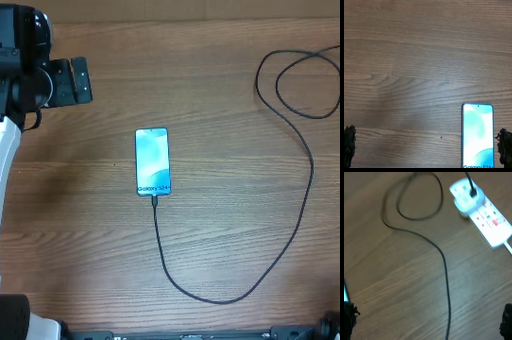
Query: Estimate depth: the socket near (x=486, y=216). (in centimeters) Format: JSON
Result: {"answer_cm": 36.2}
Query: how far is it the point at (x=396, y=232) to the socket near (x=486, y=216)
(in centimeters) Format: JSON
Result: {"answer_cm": 26.3}
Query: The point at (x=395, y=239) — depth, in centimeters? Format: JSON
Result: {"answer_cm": 46.7}
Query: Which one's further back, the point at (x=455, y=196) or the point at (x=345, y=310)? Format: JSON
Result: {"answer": "point at (x=455, y=196)"}
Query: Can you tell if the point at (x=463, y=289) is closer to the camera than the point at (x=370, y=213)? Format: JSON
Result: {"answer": true}
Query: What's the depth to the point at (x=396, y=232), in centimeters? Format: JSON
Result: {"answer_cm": 47.0}
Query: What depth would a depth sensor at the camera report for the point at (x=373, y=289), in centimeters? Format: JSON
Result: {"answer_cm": 44.8}
